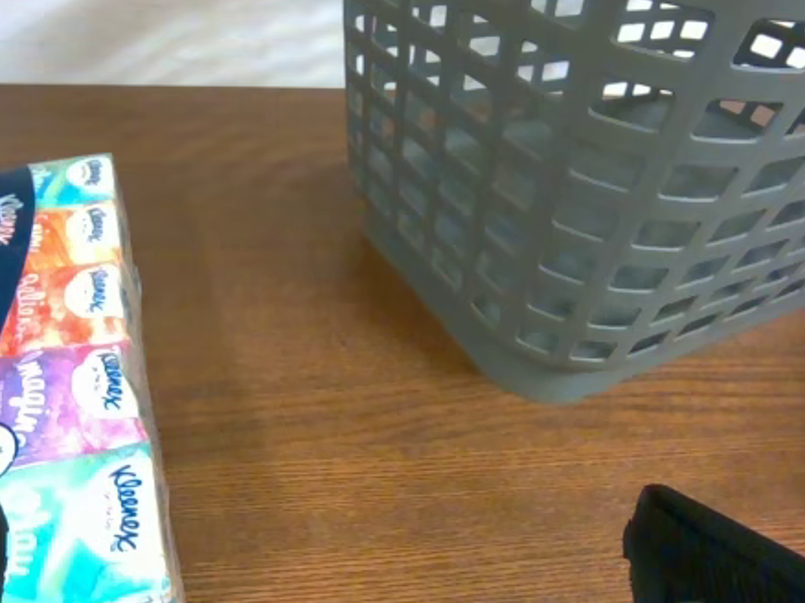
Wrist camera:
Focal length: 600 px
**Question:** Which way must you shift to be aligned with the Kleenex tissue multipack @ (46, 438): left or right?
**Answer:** left

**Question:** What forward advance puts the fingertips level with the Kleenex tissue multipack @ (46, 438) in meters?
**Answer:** 0.093

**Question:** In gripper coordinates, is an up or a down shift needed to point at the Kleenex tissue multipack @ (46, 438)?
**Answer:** down

